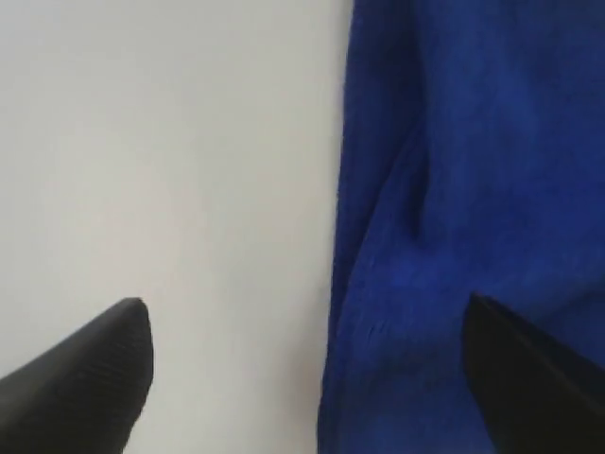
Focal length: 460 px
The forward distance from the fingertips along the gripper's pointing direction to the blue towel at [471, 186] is 4.6 centimeters.
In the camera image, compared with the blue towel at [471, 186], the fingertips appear lower.
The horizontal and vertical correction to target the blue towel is 5.5 centimeters to the right and 2.4 centimeters up.
